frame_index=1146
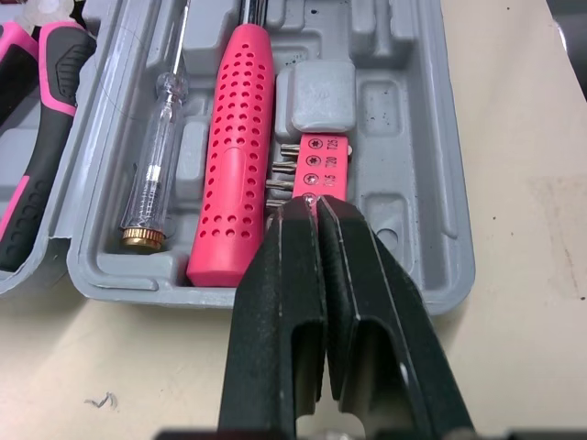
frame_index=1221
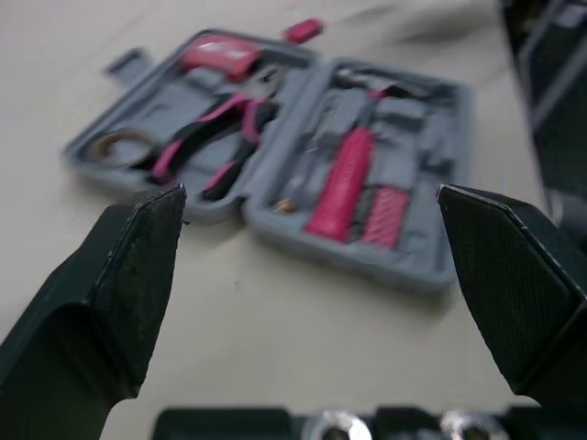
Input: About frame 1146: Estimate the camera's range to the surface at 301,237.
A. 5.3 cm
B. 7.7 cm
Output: B
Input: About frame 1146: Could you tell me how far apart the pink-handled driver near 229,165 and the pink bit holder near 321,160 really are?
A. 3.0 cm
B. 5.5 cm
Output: A
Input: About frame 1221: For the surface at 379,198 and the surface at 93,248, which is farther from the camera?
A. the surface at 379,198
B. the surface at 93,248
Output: A
